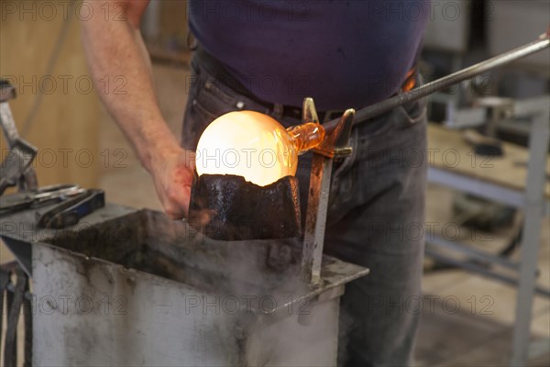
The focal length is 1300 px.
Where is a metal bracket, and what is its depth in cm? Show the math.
Position in the image: (322, 188)
Edge pixels: (309, 282), (313, 100)
Span in pixels = sqrt((313 - 309)^2 + (282 - 100)^2) = 182 px
Real span: about 26.4 cm
Depth = focal length * real span / span in pixels = 1300 * 26.4 / 182 = 188.6 cm
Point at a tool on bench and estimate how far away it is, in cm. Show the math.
Position in the image: (72, 209)
Edge pixels: (38, 226), (104, 194)
Span in pixels = sqrt((104 - 38)^2 + (226 - 194)^2) = 73 px
Real span: about 11.5 cm
Depth = focal length * real span / span in pixels = 1300 * 11.5 / 73 = 204.8 cm
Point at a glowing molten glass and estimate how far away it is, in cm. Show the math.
Position in the image: (254, 147)
Edge pixels: (197, 150), (322, 140)
Span in pixels = sqrt((322 - 197)^2 + (150 - 140)^2) = 125 px
Real span: about 16.3 cm
Depth = focal length * real span / span in pixels = 1300 * 16.3 / 125 = 169.5 cm
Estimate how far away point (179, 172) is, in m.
1.911
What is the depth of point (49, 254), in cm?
195.3
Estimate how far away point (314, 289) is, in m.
1.858
